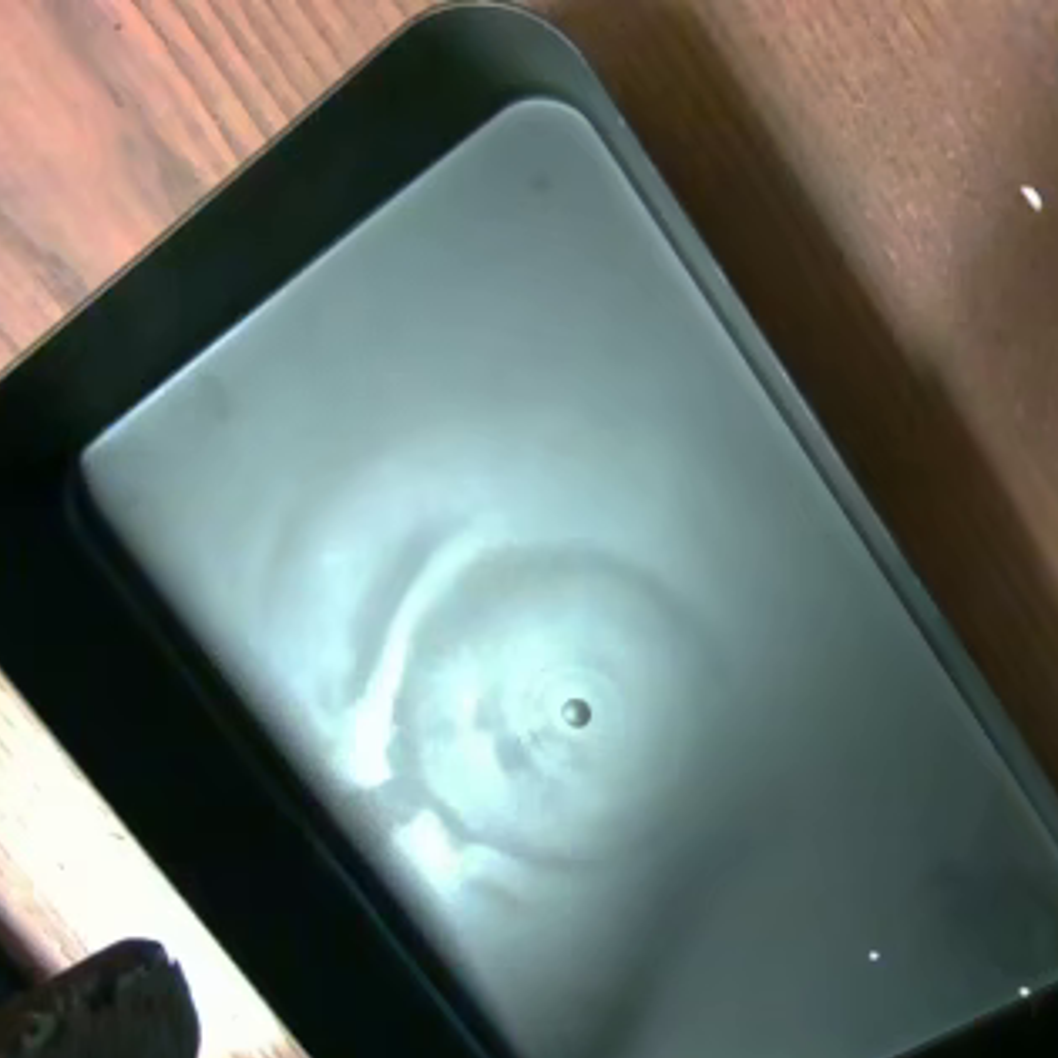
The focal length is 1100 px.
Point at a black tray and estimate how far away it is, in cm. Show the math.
Pixel: (414, 559)
Endpoints: (213, 926), (866, 507)
Span in the image = √((866 - 213)² + (926 - 507)²) = 776 px
Real span ≈ 18.7 cm
Distance = focal length × real span / span in the image = 1100 × 18.7 / 776 = 26.5 cm
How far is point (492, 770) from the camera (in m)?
0.283
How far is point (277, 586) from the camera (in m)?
0.278
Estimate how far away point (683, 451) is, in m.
0.254
